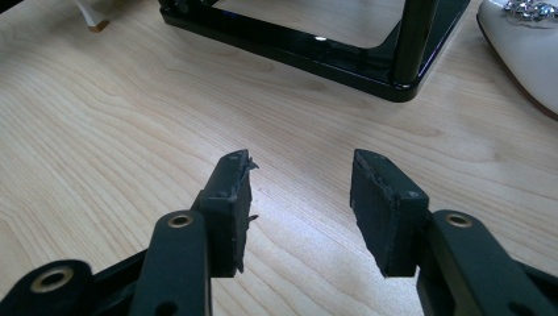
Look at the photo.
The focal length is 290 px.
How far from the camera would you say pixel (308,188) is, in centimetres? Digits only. 17.4
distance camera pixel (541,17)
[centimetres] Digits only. 16.2
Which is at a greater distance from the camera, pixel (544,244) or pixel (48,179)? pixel (48,179)
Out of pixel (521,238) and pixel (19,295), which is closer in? pixel (19,295)
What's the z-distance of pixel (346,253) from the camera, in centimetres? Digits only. 15.0
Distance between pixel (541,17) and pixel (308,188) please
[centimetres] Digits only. 16.5
